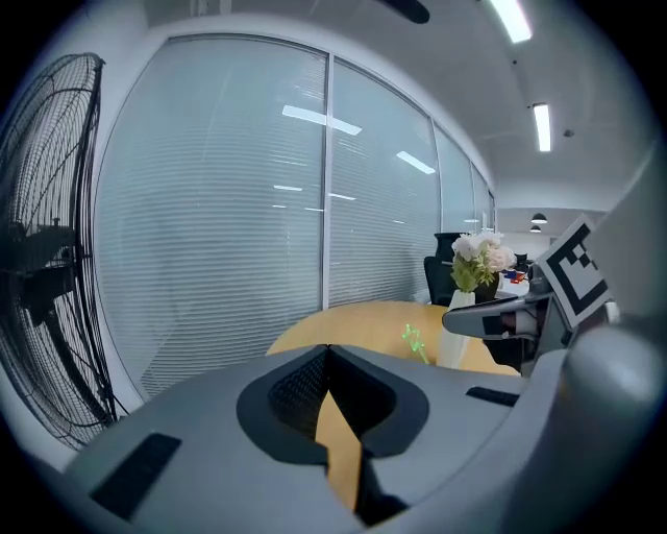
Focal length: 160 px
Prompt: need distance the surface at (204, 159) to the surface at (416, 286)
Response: About 58.3 inches.

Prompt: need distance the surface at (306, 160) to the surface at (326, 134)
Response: About 7.9 inches.

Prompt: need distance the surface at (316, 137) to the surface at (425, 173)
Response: About 37.2 inches.

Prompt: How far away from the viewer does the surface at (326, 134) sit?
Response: About 26.1 inches.

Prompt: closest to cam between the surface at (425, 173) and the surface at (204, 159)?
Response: The surface at (204, 159).

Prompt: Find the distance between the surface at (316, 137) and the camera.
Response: About 25.4 inches.

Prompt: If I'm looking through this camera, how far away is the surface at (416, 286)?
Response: About 45.1 inches.

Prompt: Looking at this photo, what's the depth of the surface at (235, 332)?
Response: About 23.4 inches.

